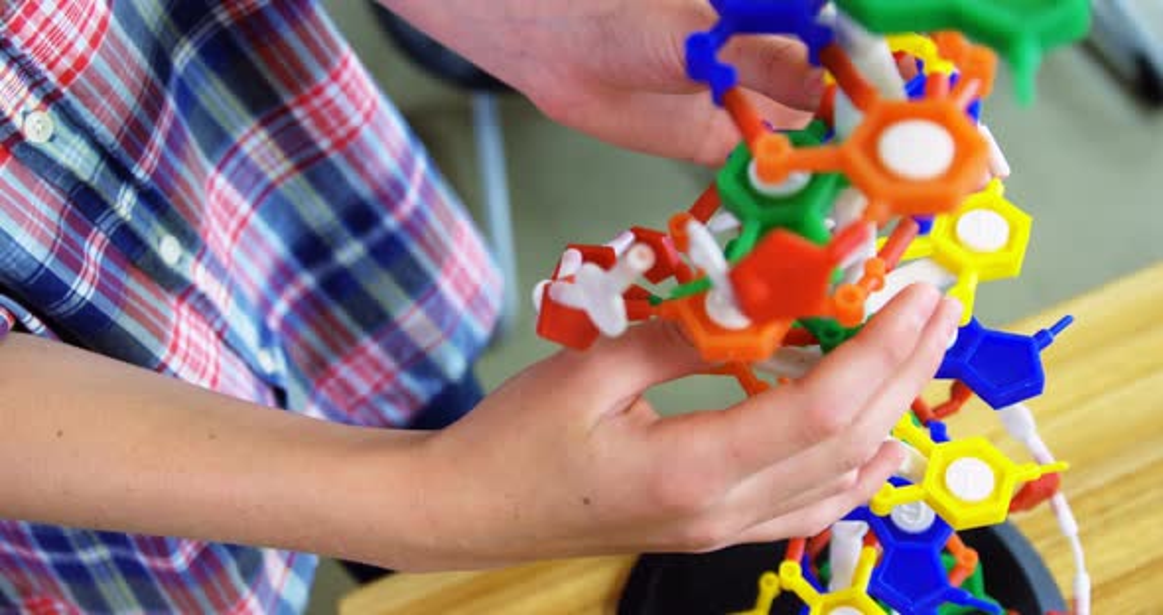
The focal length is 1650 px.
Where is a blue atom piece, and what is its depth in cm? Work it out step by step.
Location: (1000, 363)
Edge pixels: (937, 371), (1073, 320)
Size in the image = sqrt((1073 - 937)**2 + (371 - 320)**2) = 145 px
Real size ~ 4.2 cm
Distance from the camera = focal length * real size / size in the image = 1650 * 4.2 / 145 = 47.8 cm
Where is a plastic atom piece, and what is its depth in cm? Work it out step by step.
Location: (960, 479)
Edge pixels: (882, 487), (1063, 470)
Size in the image = sqrt((1063 - 882)**2 + (487 - 470)**2) = 182 px
Real size ~ 5.4 cm
Distance from the camera = focal length * real size / size in the image = 1650 * 5.4 / 182 = 49.0 cm
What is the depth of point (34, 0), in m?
0.507
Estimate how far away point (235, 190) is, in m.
0.611
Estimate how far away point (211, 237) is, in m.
0.594
